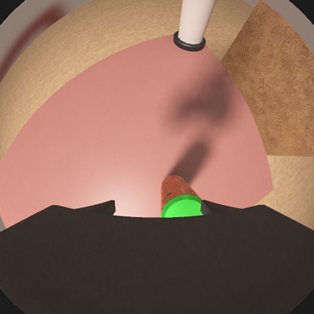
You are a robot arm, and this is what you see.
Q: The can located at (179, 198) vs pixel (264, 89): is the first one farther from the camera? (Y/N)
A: N
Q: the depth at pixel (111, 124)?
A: Close to 25.8 centimeters.
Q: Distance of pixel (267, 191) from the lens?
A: Looks like 25.0 centimeters.
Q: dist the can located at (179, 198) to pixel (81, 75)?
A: Around 37.8 centimeters, point to point.
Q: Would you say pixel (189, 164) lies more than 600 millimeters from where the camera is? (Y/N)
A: N
